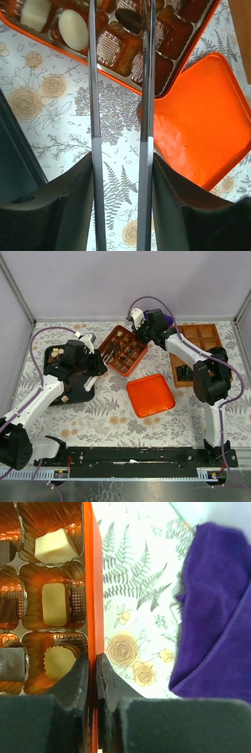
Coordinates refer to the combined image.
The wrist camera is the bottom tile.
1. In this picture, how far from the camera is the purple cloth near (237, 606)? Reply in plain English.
Roughly 11.5 inches.
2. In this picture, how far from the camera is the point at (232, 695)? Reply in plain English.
Roughly 10.6 inches.
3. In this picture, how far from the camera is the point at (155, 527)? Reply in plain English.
Roughly 12.3 inches.
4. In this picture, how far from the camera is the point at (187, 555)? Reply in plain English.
Roughly 12.6 inches.
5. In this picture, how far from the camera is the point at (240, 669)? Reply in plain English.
Roughly 10.8 inches.
